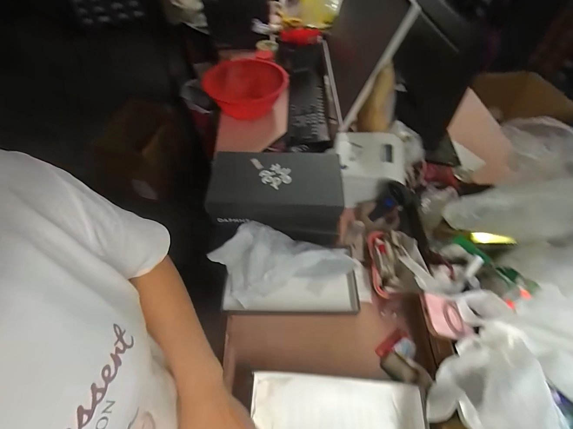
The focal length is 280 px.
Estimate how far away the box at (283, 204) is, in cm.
68.8
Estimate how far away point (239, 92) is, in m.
1.01
